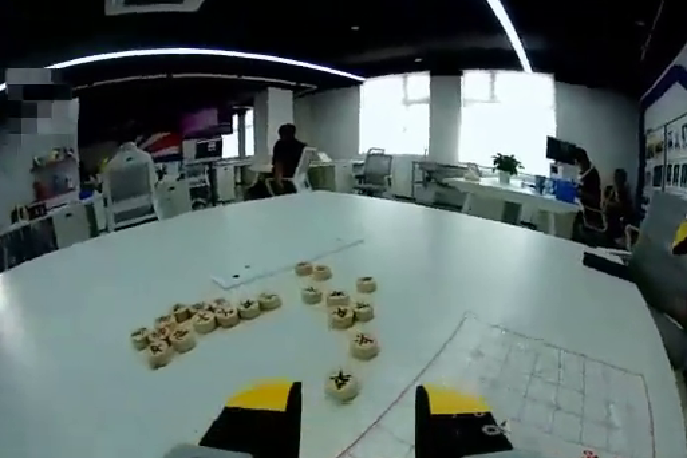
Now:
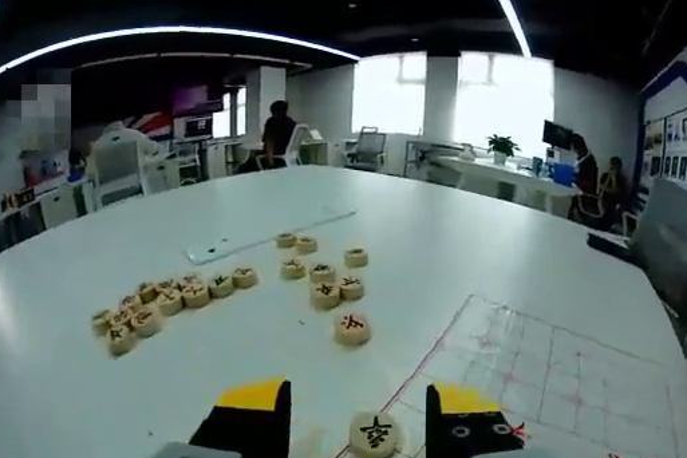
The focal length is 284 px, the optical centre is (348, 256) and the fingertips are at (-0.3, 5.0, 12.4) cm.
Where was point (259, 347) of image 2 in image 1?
[285, 361]
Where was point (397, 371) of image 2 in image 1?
[400, 379]
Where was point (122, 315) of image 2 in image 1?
[160, 332]
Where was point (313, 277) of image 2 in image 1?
[329, 301]
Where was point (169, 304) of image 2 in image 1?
[204, 324]
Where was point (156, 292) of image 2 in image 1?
[189, 313]
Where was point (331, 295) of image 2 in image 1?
[346, 317]
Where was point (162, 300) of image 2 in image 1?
[197, 320]
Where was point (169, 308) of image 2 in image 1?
[204, 328]
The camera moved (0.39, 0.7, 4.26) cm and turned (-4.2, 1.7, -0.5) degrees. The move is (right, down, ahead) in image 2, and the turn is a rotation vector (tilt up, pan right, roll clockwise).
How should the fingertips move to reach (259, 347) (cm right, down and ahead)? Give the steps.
Match in image 1: (285, 361)
Lens distortion: too large to triangulate
Estimated depth ~ 19.6 cm
Right of the camera ~ -6.7 cm
Down from the camera ~ 6.7 cm
Offset = (right, down, depth) - fingertips = (-6.7, 6.7, 19.6) - (-0.3, 5.0, 12.4) = (-6.4, 1.7, 7.2) cm
Between the fingers? no
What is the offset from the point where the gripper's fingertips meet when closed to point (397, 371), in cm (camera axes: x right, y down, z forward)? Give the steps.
Match in image 1: (400, 379)
Lens distortion: too large to triangulate
Estimated depth ~ 18.0 cm
Right of the camera ~ 3.3 cm
Down from the camera ~ 7.8 cm
Offset = (right, down, depth) - fingertips = (3.3, 7.8, 18.0) - (-0.3, 5.0, 12.4) = (3.6, 2.8, 5.6) cm
Between the fingers? no
